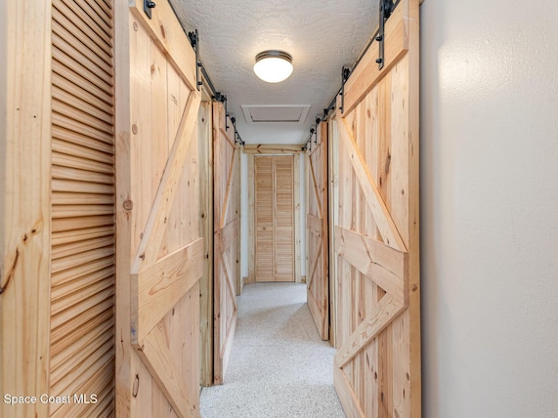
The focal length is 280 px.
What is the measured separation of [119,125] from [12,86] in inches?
11.2

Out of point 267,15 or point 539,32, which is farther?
point 267,15

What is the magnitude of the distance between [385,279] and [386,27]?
117 centimetres

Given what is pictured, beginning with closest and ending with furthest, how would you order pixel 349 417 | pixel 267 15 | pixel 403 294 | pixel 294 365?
pixel 403 294, pixel 267 15, pixel 349 417, pixel 294 365

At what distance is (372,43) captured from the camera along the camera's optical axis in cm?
143

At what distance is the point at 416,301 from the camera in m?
1.12

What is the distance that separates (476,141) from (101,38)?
49.9 inches

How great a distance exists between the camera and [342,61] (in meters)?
2.00

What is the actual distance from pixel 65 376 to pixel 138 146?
2.30 ft

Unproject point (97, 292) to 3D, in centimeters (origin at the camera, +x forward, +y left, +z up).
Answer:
(91, 60, -27)

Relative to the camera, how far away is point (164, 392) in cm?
116

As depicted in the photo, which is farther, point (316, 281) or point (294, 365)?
point (316, 281)

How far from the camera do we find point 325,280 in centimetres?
298

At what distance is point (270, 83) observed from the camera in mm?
2361

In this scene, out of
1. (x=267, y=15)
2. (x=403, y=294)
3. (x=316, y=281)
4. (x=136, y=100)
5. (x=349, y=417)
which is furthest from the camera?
(x=316, y=281)

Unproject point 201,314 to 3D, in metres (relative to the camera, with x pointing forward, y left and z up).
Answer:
(2.22, 0.62, -0.84)

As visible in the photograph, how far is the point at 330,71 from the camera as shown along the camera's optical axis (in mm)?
2164

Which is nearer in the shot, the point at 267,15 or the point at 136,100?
the point at 136,100

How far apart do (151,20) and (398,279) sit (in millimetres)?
1379

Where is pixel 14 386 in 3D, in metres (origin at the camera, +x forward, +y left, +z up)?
(0.60, 0.57, -0.38)

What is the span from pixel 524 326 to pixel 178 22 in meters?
1.68

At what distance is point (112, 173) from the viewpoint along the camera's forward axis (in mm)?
1008

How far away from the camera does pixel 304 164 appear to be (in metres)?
5.08
